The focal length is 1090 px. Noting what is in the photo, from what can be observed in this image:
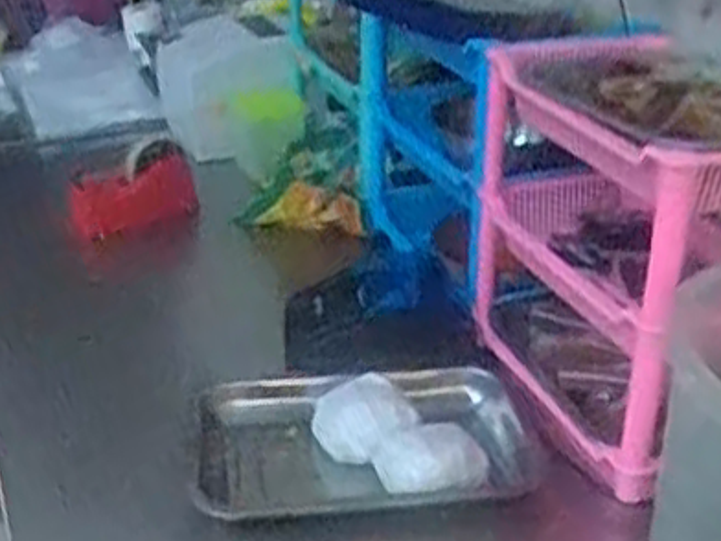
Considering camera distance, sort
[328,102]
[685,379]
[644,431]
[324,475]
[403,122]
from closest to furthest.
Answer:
1. [685,379]
2. [644,431]
3. [324,475]
4. [403,122]
5. [328,102]

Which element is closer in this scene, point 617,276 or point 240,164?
point 617,276

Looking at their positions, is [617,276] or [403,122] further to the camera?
[403,122]

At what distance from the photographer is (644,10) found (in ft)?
3.44

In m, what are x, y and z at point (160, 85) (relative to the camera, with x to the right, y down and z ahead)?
(-0.366, -0.339, 2.024)

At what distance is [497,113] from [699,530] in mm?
481

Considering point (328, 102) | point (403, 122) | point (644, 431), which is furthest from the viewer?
point (328, 102)

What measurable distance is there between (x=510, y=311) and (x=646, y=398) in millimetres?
288

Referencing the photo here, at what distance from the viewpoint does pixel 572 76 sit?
1.02 meters

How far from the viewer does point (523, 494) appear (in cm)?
93.4

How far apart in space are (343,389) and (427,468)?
0.465 feet

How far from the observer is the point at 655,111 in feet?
3.10

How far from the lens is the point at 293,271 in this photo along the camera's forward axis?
1570mm

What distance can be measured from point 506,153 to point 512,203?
2.06 inches

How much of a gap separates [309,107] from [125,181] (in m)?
0.29

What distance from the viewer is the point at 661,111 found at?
0.94 m

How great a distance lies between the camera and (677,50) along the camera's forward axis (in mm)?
999

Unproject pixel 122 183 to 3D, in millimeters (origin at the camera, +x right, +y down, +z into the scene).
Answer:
(-325, -119, 1498)

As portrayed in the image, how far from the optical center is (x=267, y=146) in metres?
1.63

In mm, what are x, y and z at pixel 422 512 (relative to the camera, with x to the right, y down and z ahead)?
(52, 203, 906)

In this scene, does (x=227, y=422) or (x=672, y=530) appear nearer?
(x=672, y=530)

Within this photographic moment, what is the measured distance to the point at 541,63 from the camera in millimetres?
1011

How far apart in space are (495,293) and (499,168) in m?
0.14
